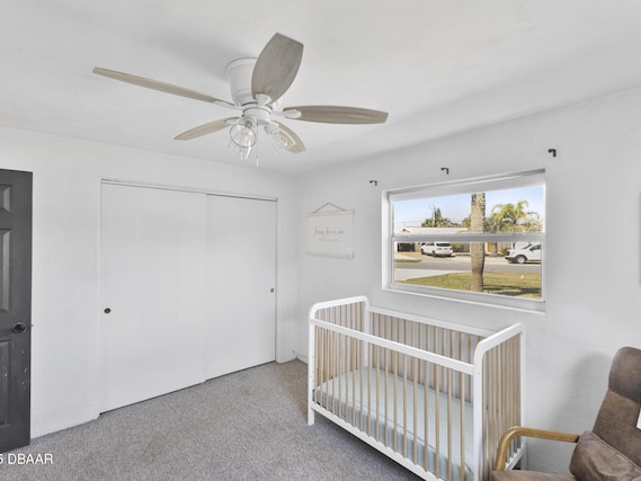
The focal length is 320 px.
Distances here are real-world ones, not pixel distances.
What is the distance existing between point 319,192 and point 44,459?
303 centimetres

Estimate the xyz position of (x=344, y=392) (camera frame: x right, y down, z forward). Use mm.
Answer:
(176, 1121, 2392)

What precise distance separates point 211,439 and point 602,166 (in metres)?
3.00

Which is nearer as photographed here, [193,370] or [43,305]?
[43,305]

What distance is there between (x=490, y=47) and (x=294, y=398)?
2.89 m

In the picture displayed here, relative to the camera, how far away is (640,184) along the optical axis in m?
1.61

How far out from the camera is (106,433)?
7.95 feet

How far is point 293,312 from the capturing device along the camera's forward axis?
3899 millimetres

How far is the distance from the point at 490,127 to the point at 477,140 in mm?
110

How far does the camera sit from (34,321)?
2.36 meters

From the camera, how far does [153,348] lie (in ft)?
9.71

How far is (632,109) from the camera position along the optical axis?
1641 millimetres

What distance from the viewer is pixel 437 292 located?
257 centimetres

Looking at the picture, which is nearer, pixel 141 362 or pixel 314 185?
pixel 141 362

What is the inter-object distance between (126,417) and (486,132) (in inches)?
138

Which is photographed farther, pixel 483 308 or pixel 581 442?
pixel 483 308

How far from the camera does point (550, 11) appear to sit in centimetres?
108

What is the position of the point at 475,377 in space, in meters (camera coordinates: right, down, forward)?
(0.77, 0.68, 1.60)

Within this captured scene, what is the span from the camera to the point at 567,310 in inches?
72.8

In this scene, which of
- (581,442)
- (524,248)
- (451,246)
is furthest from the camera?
(451,246)

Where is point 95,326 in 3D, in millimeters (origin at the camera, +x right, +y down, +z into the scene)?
(-1805, 686, 2610)

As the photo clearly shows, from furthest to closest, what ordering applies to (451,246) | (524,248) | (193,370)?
(193,370) → (451,246) → (524,248)

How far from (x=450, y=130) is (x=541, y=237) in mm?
914
